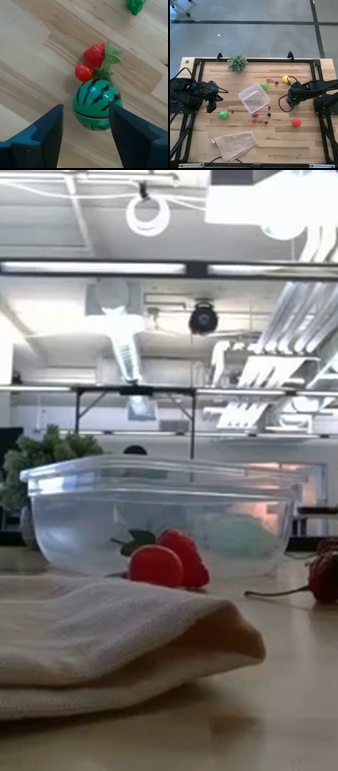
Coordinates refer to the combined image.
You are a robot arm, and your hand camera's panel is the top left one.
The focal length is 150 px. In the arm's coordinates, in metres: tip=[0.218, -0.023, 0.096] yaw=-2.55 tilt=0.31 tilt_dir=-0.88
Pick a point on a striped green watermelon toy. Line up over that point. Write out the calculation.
Striped green watermelon toy: pixel (96, 103)
Where the gripper would land: (84, 98)
Error right in the picture ≈ 0.013 m
Error up in the picture ≈ -0.005 m
Picture right, in the arm's axes = (cos(yaw), sin(yaw)) = (cos(-2.55), sin(-2.55)) = (-0.830, -0.558)
Picture up, in the arm's axes = (-sin(yaw), cos(yaw)) = (0.558, -0.830)
Move = error right × picture right + error up × picture up = 0.013 × (-0.830, -0.558) + (-0.005) × (0.558, -0.830) = (-0.014, -0.003) m
Goal = tip + move = (0.218, -0.023) + (-0.014, -0.003) = (0.204, -0.026) m
Length of the move = √((-0.014)² + (-0.003)²) = 0.014 m
Already lined up (within 0.02 m)? 0.014 < 0.02, so yes
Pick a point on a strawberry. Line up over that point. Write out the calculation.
Strawberry: pixel (95, 53)
Where the gripper would land: (84, 98)
Error right in the picture ≈ 0.014 m
Error up in the picture ≈ 0.053 m
Picture right, in the arm's axes = (cos(yaw), sin(yaw)) = (cos(-2.55), sin(-2.55)) = (-0.830, -0.558)
Picture up, in the arm's axes = (-sin(yaw), cos(yaw)) = (0.558, -0.830)
Move = error right × picture right + error up × picture up = 0.014 × (-0.830, -0.558) + 0.053 × (0.558, -0.830) = (0.018, -0.052) m
Goal = tip + move = (0.218, -0.023) + (0.018, -0.052) = (0.236, -0.075) m
Length of the move = √(0.018² + (-0.052)²) = 0.055 m
Already lined up (within 0.02 m)? 0.055 ≥ 0.02, so no
